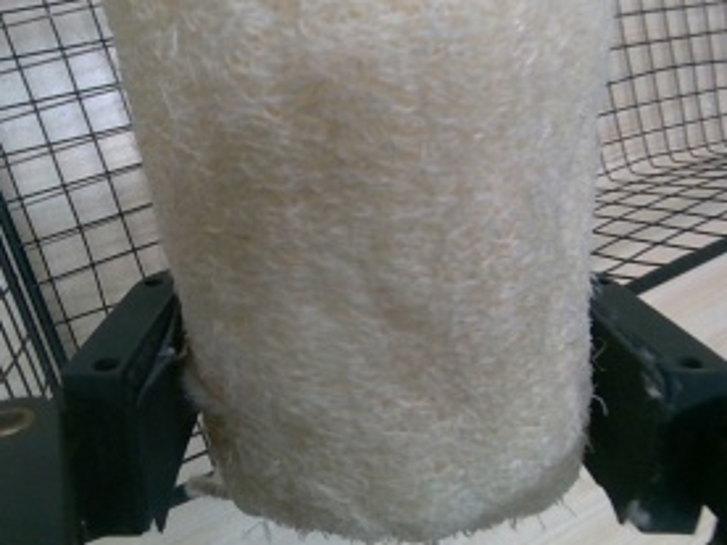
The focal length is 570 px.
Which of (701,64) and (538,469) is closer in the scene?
(538,469)

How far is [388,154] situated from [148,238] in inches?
5.67

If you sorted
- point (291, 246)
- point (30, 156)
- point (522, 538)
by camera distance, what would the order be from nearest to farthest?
point (291, 246), point (30, 156), point (522, 538)

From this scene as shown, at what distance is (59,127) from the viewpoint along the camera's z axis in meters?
0.165

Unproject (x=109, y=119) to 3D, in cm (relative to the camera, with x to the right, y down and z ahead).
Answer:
(-7.9, -4.8, 17.1)

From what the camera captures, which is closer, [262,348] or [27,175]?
[262,348]

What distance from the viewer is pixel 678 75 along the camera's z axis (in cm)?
27.2

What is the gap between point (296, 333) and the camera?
0.065 metres

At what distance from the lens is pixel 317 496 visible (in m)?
0.071

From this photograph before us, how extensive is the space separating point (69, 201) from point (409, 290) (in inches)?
5.74

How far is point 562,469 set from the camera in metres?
0.077

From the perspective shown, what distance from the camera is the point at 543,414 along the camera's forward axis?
72mm

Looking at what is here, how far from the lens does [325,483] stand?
70 mm

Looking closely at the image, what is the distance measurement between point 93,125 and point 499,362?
6.01 inches

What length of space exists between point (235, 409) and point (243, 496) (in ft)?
0.043

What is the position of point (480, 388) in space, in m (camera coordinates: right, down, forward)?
(0.013, 0.013, 0.067)

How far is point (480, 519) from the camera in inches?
2.84

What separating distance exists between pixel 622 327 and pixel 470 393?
0.027 m

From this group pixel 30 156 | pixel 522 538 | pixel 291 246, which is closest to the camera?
pixel 291 246

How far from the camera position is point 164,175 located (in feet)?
0.206

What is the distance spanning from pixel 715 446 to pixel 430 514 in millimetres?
35

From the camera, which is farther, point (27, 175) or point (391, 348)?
point (27, 175)

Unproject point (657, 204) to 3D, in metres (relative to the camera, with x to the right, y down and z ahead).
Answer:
(0.134, -0.031, 0.272)
